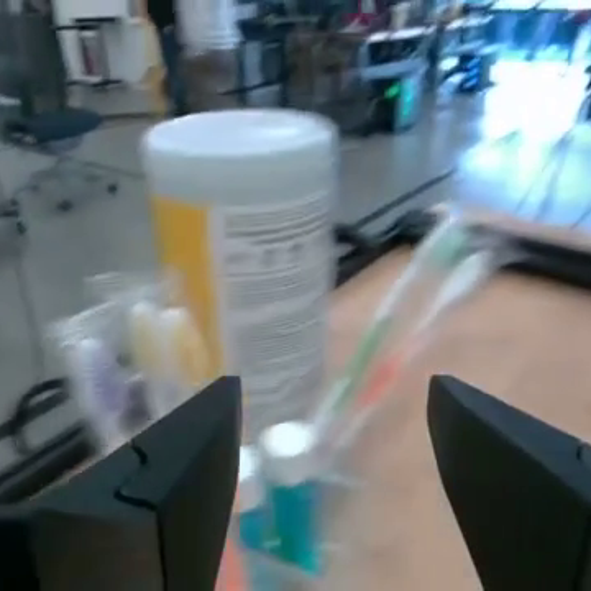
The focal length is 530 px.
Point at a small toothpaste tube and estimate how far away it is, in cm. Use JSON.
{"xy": [288, 437], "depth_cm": 24.8}
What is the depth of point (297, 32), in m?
4.015
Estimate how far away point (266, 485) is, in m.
0.244
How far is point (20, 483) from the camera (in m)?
0.334
